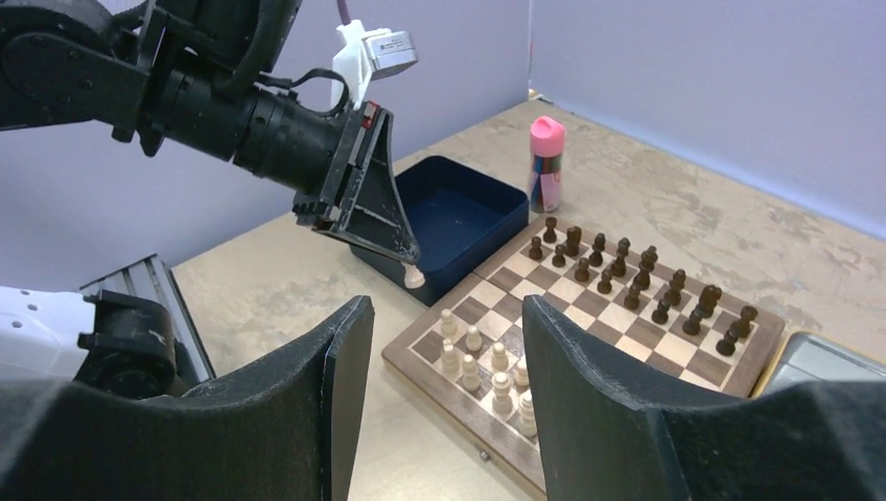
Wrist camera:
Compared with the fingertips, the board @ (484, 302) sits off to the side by 0.04 m right.
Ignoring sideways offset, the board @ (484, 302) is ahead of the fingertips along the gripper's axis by 0.19 m.
